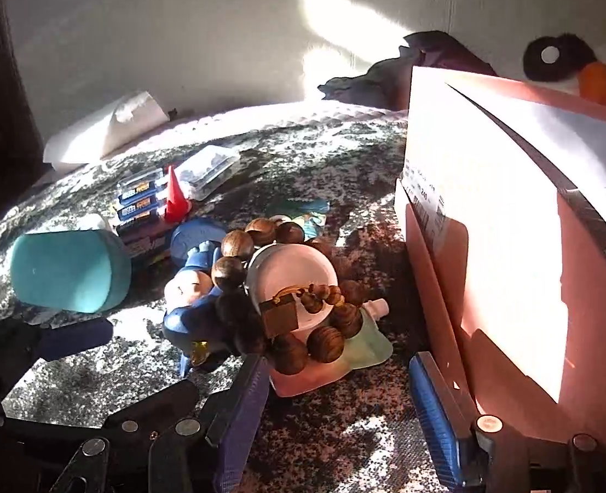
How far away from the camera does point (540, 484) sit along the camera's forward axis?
0.05 meters

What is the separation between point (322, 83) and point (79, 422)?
2.052 ft

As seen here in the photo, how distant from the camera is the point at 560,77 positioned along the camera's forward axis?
1.196 feet

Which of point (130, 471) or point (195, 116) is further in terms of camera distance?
point (195, 116)

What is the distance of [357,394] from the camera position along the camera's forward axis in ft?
0.55

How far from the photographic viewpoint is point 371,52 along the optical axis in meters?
0.54

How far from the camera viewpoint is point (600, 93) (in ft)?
1.03

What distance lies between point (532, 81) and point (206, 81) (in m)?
0.61

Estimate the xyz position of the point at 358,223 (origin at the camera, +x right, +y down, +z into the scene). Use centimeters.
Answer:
(4.5, -1.9, 27.3)

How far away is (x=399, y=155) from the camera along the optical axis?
0.35 metres

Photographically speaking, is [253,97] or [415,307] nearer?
[415,307]

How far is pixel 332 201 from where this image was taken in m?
0.30

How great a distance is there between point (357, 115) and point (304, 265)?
364 millimetres

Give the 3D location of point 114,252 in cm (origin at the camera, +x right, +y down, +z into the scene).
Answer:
(-13.9, 0.2, 22.0)

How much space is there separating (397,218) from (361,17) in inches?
17.90

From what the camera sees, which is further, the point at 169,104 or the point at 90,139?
the point at 169,104

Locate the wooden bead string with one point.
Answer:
[288, 299]

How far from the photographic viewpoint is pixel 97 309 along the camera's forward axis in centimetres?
21.4
